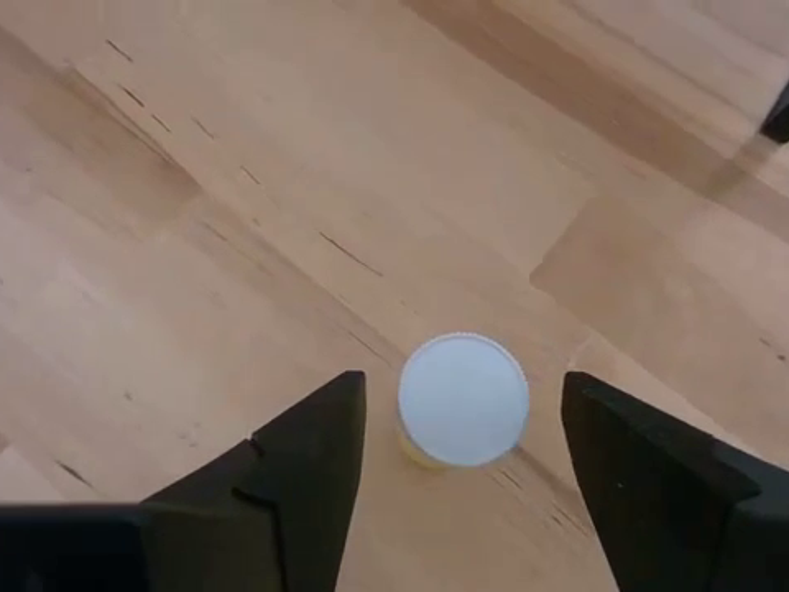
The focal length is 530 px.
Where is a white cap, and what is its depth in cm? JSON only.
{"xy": [462, 400], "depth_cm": 10.0}
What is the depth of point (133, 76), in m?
0.20
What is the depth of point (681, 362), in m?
0.17
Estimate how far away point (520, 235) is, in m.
0.19
